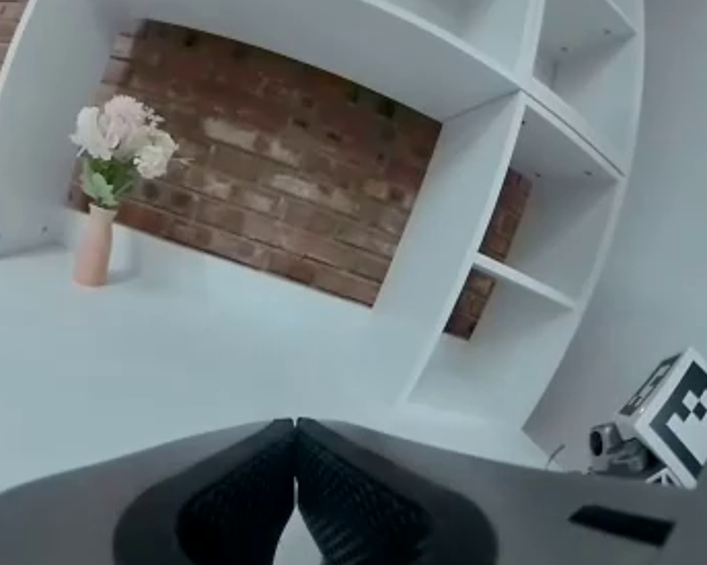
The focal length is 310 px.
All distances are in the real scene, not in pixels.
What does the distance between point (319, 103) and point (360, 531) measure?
70.2 cm

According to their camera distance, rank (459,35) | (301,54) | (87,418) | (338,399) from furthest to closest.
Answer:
(459,35)
(301,54)
(338,399)
(87,418)

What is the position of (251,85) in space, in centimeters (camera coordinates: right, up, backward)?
(-20.2, 42.0, -56.0)

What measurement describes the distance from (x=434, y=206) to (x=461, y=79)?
0.712 ft

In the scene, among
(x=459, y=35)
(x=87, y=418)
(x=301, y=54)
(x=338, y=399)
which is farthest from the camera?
(x=459, y=35)

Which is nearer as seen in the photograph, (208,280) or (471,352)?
(208,280)

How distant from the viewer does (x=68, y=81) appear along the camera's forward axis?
1.076ft

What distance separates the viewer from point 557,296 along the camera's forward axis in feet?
1.632

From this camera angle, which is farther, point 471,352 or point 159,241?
point 471,352

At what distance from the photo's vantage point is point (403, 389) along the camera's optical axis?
469 millimetres

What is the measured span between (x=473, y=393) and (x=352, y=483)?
616mm

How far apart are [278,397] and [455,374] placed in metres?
0.450

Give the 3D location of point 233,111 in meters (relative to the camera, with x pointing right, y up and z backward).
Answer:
(-0.243, 0.362, -0.565)

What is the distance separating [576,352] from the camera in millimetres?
634

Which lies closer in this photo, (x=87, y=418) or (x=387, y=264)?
(x=87, y=418)

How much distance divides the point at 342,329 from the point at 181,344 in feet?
1.151

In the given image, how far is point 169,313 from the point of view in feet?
1.451

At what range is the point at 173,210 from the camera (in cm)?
58.5

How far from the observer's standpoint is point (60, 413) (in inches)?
7.22

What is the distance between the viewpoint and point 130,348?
315 mm

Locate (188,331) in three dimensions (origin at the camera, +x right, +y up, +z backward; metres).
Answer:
(-0.242, -0.077, -0.417)

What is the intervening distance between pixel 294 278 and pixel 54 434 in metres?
0.556

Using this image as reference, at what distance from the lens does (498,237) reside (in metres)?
0.794
